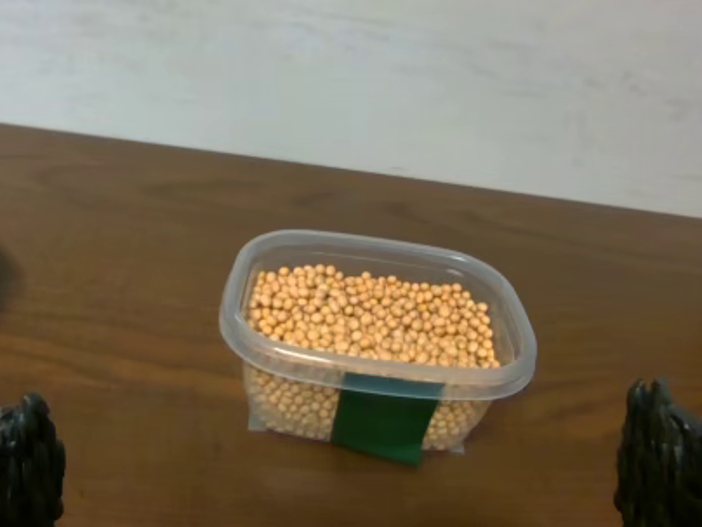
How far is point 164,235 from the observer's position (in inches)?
17.83

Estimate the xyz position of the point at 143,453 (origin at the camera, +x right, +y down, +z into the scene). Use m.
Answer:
(-0.104, 0.095, 0.280)

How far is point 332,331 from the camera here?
297 mm

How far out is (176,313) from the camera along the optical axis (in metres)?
0.37

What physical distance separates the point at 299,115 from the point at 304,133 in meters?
0.02

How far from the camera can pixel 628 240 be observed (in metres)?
0.60

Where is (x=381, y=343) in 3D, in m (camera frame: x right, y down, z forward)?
(0.015, 0.042, 0.296)

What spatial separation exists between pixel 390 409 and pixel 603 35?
0.48 m

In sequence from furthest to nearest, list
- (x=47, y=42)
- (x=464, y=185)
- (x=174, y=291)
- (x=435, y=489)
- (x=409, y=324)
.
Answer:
(x=464, y=185) > (x=47, y=42) > (x=174, y=291) > (x=409, y=324) > (x=435, y=489)

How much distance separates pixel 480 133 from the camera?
609 mm

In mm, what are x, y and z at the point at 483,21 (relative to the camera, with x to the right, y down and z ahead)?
(129, -236, 550)

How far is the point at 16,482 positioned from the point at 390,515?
219 mm

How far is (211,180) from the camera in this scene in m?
0.55

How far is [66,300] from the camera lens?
370 millimetres

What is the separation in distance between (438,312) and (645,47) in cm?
42.6

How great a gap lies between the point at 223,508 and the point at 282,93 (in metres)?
0.43

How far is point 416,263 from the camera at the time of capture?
347 mm

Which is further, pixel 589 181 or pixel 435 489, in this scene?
pixel 589 181

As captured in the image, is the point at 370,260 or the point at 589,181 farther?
the point at 589,181

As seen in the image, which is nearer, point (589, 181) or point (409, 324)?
point (409, 324)

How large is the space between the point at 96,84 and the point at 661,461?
60.2 cm

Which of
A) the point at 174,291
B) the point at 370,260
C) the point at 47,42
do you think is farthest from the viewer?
the point at 47,42

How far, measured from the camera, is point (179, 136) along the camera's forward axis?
591 mm
